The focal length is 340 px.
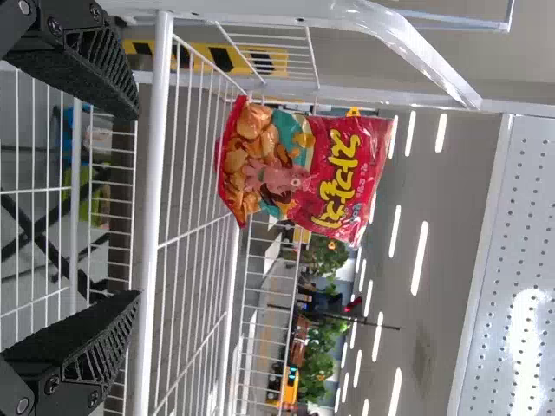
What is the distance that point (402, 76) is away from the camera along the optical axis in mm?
1380

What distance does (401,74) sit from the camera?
4.525ft

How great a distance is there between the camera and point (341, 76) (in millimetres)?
1428

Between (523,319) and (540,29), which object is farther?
(540,29)

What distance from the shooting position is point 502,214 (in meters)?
0.45

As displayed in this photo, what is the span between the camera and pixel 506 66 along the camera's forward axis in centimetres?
130.5

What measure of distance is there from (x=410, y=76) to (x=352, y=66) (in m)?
0.24

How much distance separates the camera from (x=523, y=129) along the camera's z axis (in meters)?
0.43

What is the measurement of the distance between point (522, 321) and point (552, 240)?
11.9 cm

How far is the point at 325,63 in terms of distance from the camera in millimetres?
1430

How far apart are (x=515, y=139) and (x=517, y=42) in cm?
117.5

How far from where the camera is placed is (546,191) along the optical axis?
44.0 centimetres

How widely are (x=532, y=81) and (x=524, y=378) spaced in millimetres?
1262

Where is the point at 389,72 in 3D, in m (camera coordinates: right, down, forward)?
(0.462, -0.542, 1.386)

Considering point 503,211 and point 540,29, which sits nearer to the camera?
point 503,211

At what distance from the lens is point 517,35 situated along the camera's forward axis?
128.7 cm

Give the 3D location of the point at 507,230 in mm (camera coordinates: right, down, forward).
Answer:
(309, 35, 452)

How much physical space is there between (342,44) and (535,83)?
2.487 feet

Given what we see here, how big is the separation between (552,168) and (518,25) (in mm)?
1199

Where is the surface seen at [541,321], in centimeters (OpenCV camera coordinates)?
(36.2, 16.1, 46.1)
